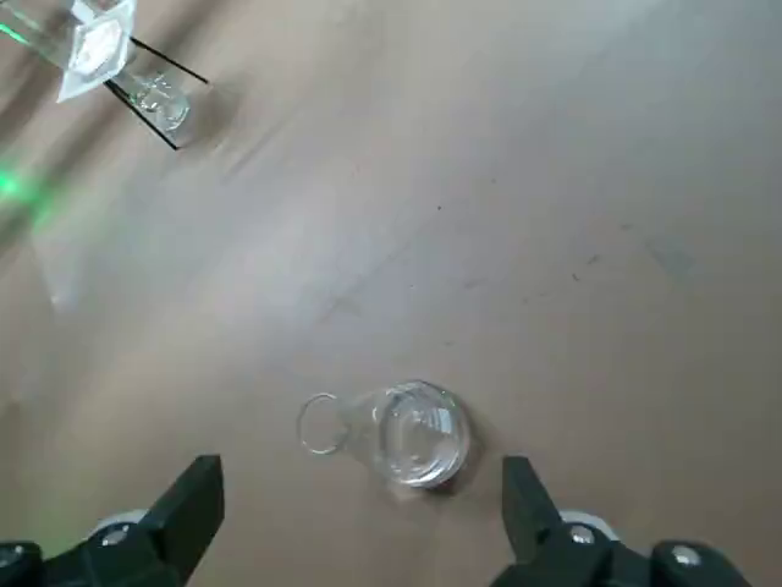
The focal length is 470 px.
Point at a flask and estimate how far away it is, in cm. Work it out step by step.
Location: (411, 435)
Edge pixels: (379, 389), (391, 482)
Apparent size = √((391 - 379)² + (482 - 389)²) = 94 px
True size ≈ 8.0 cm
Depth = focal length · true size / apparent size = 470 · 8.0 / 94 = 40.0 cm
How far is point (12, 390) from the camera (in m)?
0.683
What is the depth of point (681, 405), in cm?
32.6
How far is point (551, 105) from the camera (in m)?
0.437
